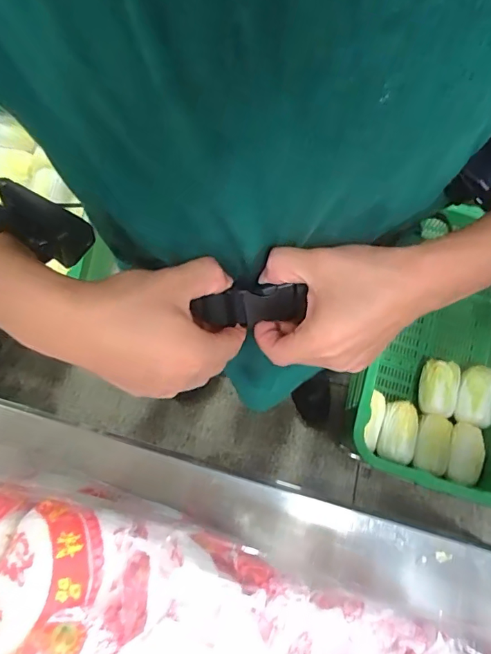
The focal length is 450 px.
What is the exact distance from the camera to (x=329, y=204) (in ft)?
0.894

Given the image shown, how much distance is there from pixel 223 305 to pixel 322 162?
0.128 m

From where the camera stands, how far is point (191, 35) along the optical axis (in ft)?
0.589

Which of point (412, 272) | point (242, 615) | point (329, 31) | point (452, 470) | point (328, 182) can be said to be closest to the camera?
point (329, 31)

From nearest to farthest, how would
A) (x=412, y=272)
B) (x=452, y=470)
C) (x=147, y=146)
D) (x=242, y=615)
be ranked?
1. (x=147, y=146)
2. (x=412, y=272)
3. (x=242, y=615)
4. (x=452, y=470)

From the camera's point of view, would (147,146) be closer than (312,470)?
Yes

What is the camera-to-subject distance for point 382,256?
0.293 metres

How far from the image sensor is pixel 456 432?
1.272m

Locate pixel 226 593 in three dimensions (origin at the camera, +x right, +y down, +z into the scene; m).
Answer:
(-0.016, 0.221, 0.376)

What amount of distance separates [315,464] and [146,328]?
112.8 cm

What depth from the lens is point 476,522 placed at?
128.5cm

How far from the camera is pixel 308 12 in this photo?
174 millimetres

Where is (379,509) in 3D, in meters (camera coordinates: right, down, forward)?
(0.382, 0.522, 1.296)

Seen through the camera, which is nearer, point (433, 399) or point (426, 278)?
point (426, 278)

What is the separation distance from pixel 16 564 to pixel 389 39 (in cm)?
42.7

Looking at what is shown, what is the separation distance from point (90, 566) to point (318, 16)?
15.26 inches

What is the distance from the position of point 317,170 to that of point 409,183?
0.059 meters

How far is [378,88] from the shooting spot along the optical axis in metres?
0.199

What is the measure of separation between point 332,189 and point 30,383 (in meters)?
1.241

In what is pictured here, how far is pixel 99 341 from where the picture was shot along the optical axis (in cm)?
26.6

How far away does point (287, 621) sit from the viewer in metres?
0.361

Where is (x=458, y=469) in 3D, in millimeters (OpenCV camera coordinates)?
(580, 388, 1236)

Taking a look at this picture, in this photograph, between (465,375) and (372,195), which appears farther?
(465,375)
